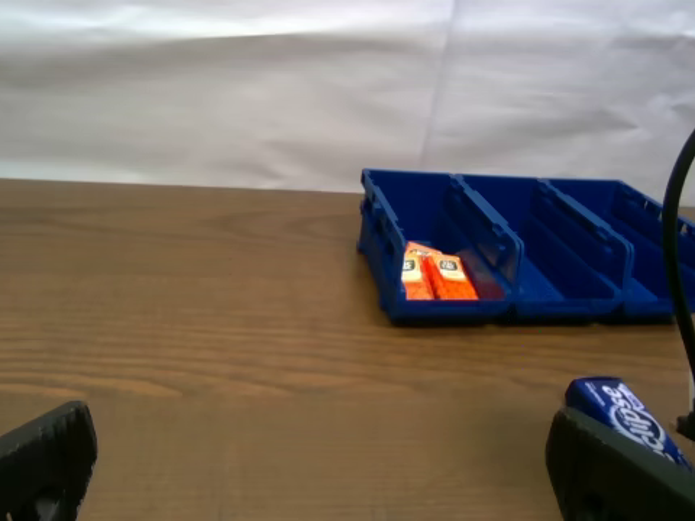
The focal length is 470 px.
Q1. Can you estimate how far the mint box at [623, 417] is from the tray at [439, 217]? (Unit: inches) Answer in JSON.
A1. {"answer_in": 10.0}

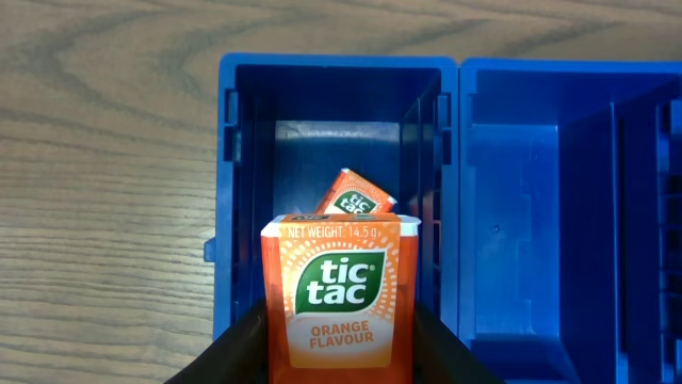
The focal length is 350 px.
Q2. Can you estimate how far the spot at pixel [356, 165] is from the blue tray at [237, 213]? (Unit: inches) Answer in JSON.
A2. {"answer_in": 3.8}

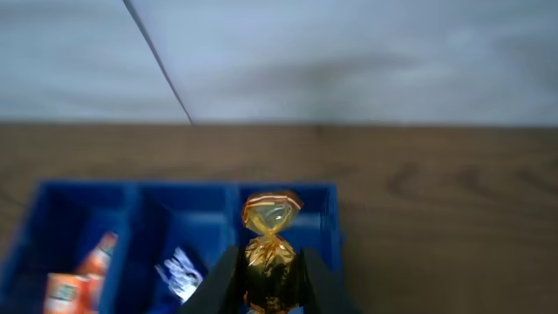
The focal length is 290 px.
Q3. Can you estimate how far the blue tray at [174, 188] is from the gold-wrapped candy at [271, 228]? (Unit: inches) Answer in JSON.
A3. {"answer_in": 8.6}

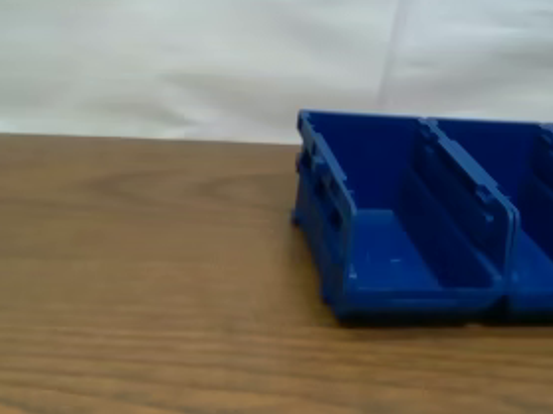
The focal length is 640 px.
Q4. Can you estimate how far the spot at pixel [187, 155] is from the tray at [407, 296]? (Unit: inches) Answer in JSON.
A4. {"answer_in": 10.8}

